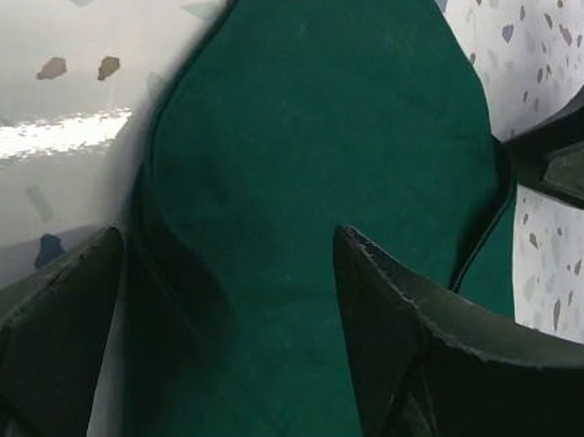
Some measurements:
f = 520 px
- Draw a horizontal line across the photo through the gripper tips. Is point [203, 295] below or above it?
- below
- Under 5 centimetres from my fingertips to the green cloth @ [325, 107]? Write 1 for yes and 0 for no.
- 0
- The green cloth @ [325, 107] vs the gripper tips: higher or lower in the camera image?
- higher
